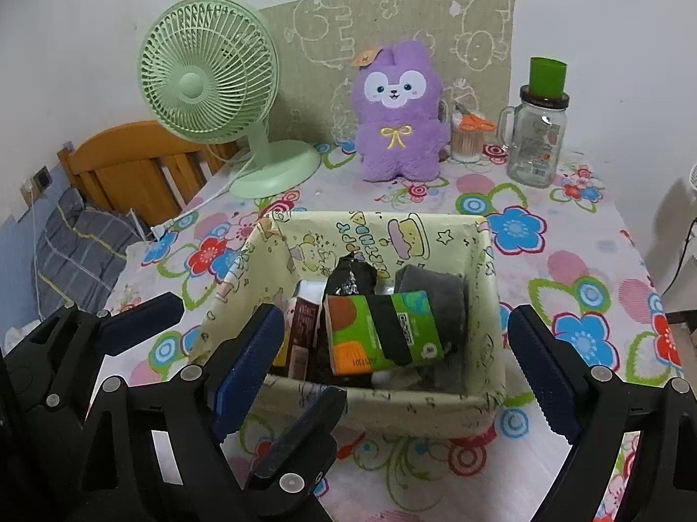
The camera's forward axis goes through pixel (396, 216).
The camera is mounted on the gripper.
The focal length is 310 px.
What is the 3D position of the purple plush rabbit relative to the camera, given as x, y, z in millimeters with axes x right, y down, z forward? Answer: (6, -154, 421)
